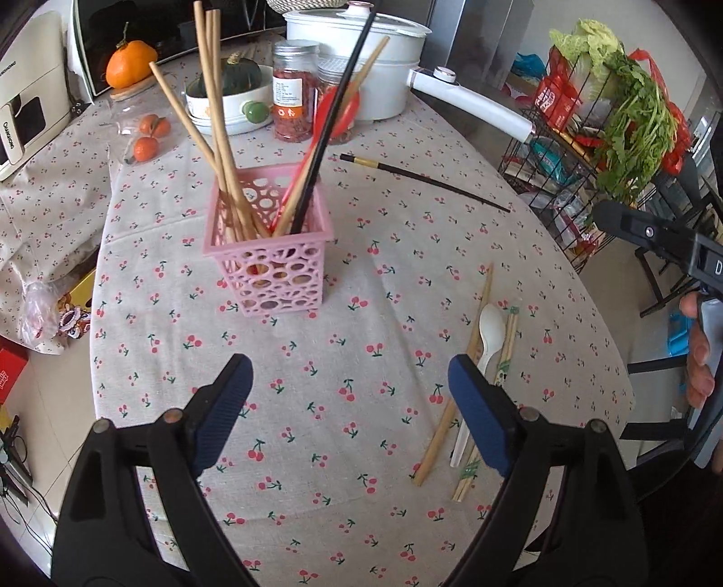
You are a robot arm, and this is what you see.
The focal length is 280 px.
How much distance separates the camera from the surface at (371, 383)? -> 0.211 metres
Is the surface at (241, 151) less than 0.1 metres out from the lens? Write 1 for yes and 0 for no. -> 0
